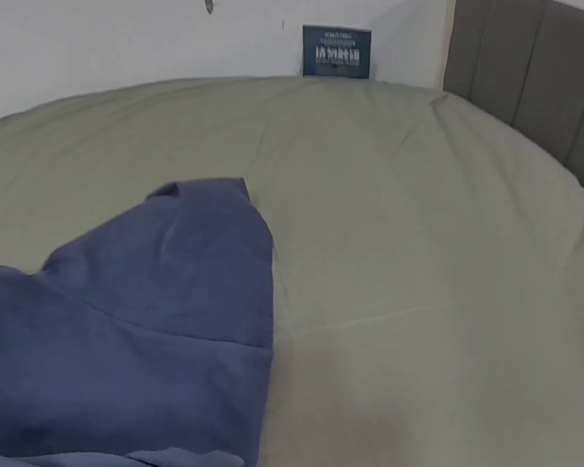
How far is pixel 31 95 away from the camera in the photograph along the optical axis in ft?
2.57

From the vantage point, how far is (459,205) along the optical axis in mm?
368

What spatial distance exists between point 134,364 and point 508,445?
245 mm

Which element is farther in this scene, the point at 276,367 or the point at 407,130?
the point at 407,130

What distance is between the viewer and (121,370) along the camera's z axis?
173 mm

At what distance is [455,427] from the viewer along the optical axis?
0.18 m

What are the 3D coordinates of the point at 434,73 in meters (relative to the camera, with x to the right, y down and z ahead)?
(0.414, -0.470, 0.923)

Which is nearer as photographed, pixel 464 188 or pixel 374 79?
pixel 464 188

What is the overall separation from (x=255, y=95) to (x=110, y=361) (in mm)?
578

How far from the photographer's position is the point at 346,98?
64.2 centimetres

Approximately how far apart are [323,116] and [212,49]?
0.48 metres

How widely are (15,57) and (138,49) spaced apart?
0.35 m

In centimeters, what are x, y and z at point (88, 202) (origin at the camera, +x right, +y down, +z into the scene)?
(-21.9, -4.5, 34.7)

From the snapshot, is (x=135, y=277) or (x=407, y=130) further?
(x=407, y=130)

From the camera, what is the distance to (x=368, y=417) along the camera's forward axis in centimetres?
18.7

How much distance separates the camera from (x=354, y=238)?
310mm

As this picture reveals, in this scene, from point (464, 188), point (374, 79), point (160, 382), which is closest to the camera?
point (160, 382)

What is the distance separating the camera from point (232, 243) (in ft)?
0.83

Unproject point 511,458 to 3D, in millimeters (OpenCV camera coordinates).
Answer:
(151, 127, 170)

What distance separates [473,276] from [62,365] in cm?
32.3

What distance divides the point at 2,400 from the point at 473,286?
0.36 metres

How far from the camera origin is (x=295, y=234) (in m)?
0.31

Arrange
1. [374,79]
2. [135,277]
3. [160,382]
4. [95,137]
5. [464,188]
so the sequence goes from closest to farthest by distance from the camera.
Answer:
[160,382]
[135,277]
[464,188]
[95,137]
[374,79]
